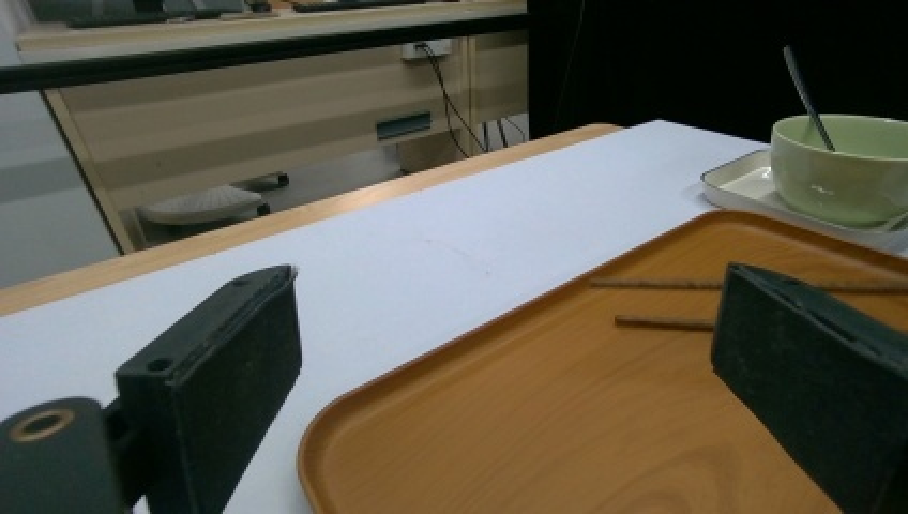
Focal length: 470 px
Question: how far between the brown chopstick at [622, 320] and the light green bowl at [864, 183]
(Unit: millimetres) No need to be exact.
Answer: My estimate is 221 millimeters.

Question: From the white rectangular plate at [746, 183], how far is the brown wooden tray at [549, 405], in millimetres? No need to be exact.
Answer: Best guess: 358 millimeters.

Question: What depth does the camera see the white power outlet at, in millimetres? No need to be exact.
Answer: Somewhere near 1463 millimeters.

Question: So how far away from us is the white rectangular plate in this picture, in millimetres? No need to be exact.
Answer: 453 millimeters, roughly.

